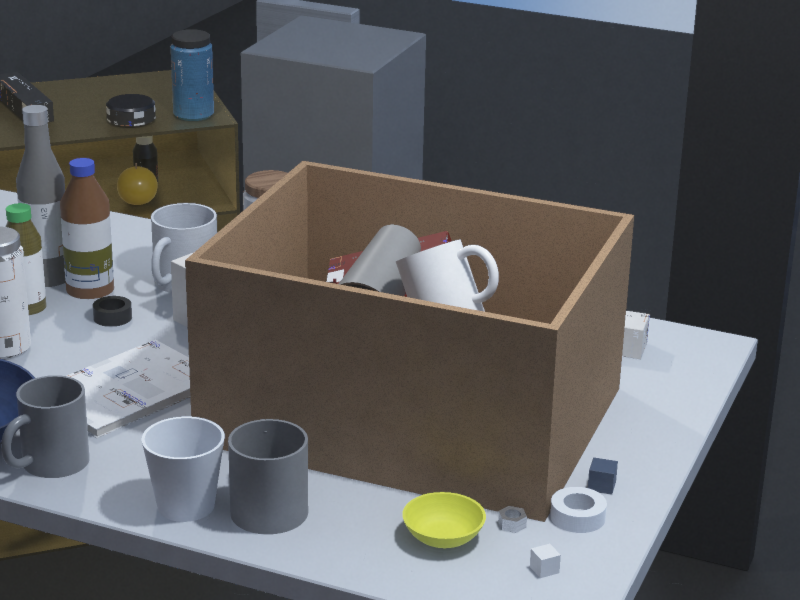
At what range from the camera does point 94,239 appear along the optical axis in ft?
7.122

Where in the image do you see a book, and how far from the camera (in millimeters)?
(133, 386), 1981 millimeters

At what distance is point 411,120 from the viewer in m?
4.622

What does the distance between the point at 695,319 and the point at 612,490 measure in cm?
134.5

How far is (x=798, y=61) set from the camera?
9.352 feet

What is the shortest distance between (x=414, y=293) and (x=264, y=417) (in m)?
0.219

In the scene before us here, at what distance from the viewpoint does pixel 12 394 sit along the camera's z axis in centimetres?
194.2

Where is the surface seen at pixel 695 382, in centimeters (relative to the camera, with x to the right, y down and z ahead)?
(34.6, 9.7, 203.9)

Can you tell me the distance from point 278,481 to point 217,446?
0.072 meters

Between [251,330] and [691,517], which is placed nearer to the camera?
[251,330]

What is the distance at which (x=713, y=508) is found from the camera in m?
3.261

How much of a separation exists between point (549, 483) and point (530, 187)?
10.653ft

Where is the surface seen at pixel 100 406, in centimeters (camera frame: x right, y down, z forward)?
(-33.3, 11.9, 193.9)

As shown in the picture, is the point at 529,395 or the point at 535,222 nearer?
the point at 529,395

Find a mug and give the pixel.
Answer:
(268, 482)

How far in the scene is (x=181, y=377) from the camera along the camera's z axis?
2.001m

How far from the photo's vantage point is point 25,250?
212.3 centimetres

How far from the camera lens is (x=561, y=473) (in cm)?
180.5

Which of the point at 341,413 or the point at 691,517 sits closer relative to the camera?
the point at 341,413
